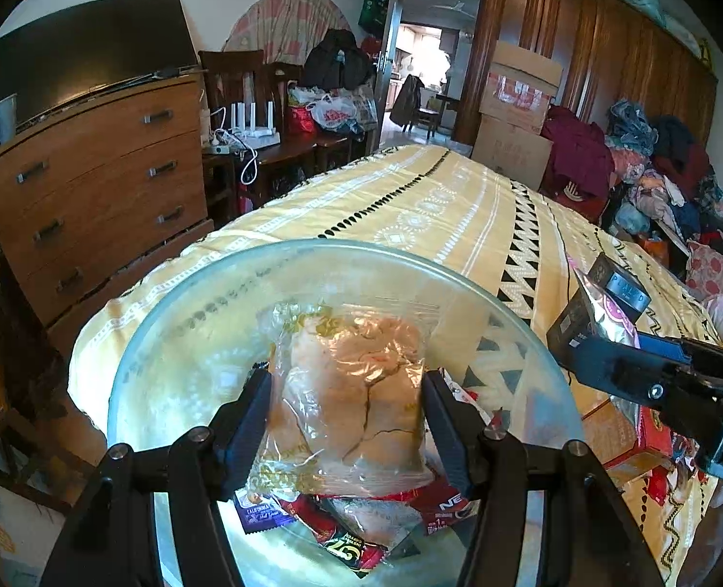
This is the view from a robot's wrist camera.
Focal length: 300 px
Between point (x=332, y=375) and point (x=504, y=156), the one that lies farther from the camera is point (x=504, y=156).
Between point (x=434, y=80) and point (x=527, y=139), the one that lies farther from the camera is point (x=434, y=80).
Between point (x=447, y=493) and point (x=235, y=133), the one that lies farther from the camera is point (x=235, y=133).
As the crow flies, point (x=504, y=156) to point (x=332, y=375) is 1.730 m.
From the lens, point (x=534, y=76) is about 1.111 m away.
